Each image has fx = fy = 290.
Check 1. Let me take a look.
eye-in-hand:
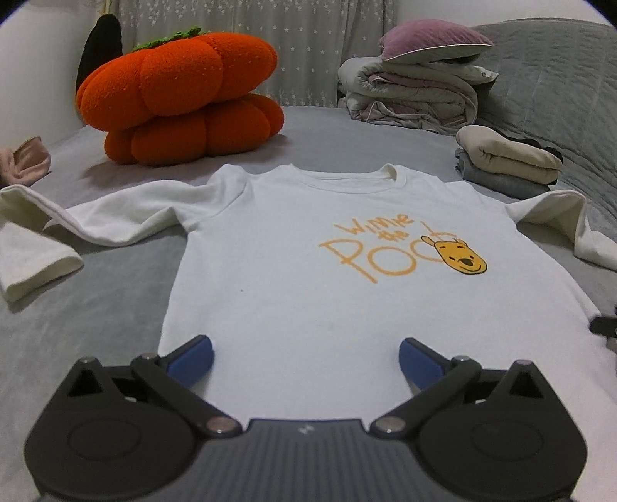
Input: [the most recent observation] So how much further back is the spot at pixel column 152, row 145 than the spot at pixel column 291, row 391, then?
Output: 0.253 meters.
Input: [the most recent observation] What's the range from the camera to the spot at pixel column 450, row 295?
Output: 0.175 meters.
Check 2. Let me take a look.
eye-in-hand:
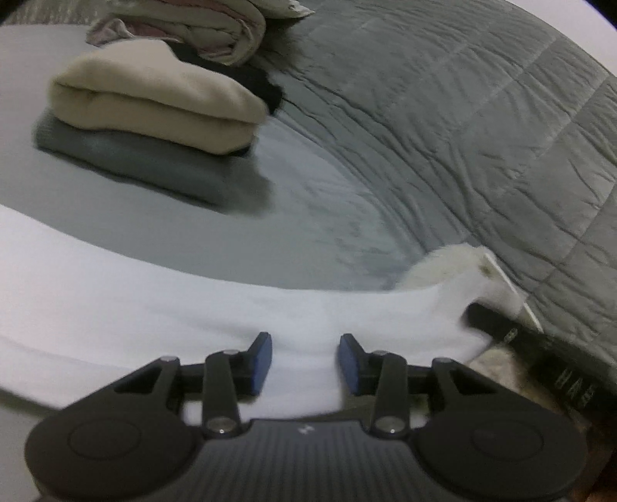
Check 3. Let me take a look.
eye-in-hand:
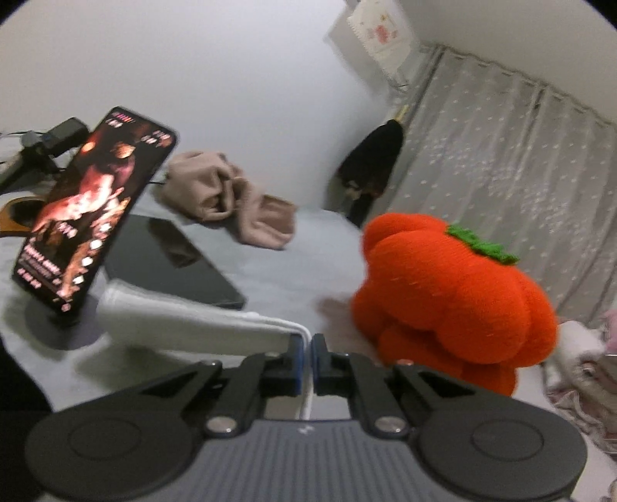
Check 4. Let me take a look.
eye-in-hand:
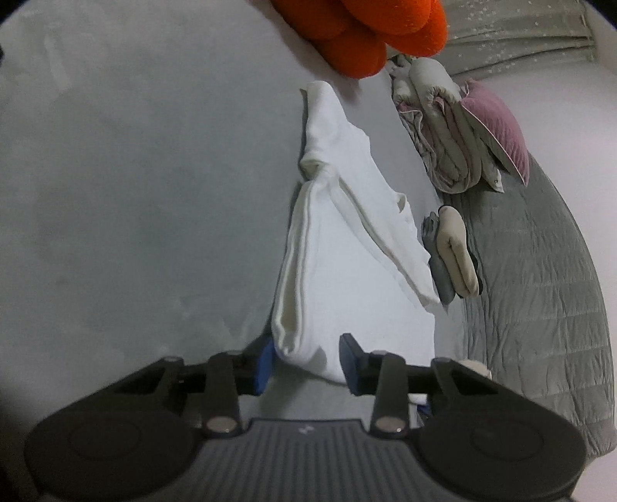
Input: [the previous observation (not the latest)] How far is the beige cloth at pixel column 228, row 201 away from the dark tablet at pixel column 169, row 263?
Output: 0.257 meters.
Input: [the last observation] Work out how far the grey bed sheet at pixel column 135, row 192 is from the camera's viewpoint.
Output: 0.100 meters.
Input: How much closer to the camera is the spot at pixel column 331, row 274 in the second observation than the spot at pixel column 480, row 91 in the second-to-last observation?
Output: 1.591 meters.
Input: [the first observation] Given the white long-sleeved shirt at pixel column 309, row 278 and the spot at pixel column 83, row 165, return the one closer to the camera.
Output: The white long-sleeved shirt at pixel column 309, row 278.
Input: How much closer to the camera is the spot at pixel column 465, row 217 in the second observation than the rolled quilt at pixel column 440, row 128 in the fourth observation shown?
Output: 0.508 meters.
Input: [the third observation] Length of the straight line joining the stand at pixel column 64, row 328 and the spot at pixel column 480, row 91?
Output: 2.936 meters.
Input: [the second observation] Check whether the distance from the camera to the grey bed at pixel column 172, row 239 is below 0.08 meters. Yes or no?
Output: No.
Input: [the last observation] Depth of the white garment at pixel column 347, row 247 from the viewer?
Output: 0.232 meters.
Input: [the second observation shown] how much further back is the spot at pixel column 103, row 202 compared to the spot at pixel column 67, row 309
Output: 0.058 meters.
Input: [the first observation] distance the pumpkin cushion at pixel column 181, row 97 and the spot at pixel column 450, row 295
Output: 0.391 meters.
